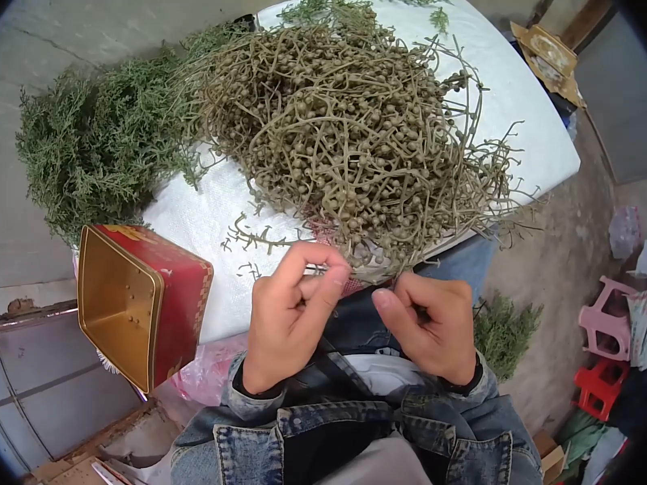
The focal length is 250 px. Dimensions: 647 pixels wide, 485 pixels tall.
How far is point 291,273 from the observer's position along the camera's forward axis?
18.4cm

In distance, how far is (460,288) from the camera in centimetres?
18.9

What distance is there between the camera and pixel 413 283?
0.189m

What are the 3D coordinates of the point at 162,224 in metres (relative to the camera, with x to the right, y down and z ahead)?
(-0.259, -0.027, 0.342)

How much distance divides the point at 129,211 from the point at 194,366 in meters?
0.688

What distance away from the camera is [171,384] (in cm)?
83.8

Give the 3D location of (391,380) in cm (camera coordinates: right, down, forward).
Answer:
(11.8, 23.4, 36.7)

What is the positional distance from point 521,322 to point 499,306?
0.187 m

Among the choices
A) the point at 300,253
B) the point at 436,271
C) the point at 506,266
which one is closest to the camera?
the point at 300,253

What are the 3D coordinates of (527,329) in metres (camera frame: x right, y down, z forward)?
(1.011, 0.434, 0.861)

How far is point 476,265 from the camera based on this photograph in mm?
487

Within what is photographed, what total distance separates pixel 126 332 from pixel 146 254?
25.0 cm

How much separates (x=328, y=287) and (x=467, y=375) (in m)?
0.187

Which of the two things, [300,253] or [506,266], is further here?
[506,266]

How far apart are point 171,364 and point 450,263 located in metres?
0.544

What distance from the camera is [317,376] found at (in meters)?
0.383

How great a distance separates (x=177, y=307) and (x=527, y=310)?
139.0 cm

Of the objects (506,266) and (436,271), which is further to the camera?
(506,266)

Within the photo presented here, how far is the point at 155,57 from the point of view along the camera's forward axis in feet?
0.913

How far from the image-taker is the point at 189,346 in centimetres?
31.3

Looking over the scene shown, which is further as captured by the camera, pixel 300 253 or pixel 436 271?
pixel 436 271

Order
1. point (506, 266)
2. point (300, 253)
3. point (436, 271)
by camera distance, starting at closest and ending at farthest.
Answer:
point (300, 253), point (436, 271), point (506, 266)

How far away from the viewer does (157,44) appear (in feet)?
0.854
